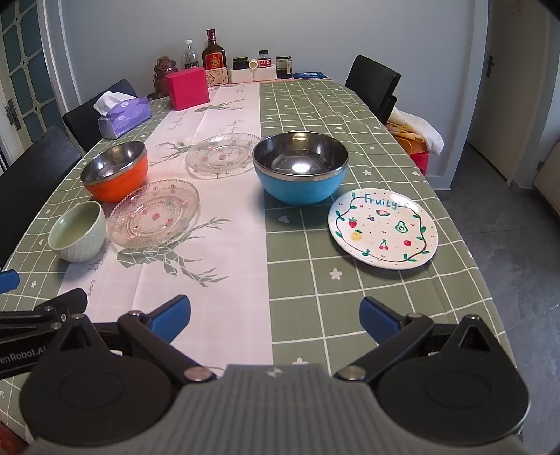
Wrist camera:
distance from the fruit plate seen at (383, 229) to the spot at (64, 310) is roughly 34.0 cm
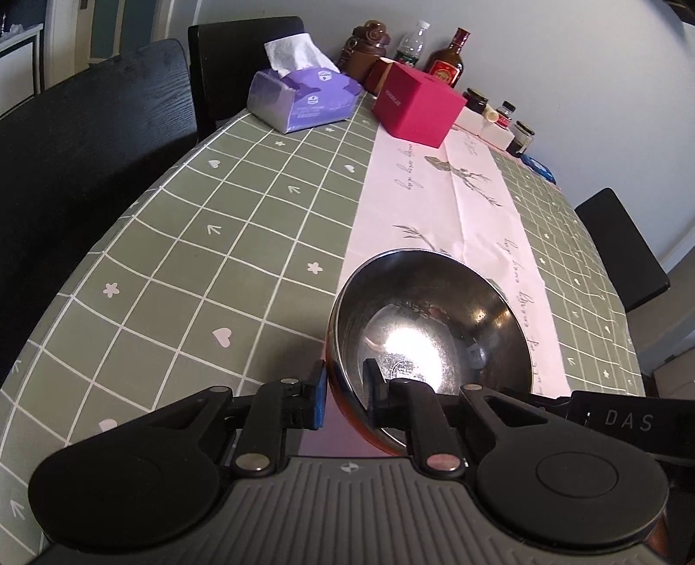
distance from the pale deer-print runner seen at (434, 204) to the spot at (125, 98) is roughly 41.3 cm
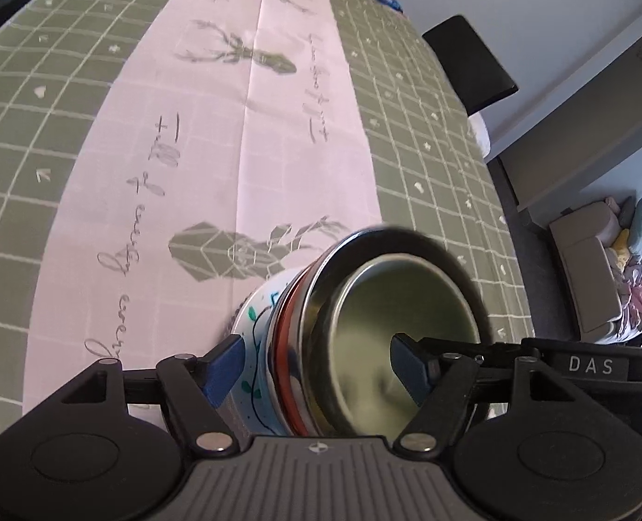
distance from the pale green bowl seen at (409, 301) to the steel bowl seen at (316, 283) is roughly 6.0 cm
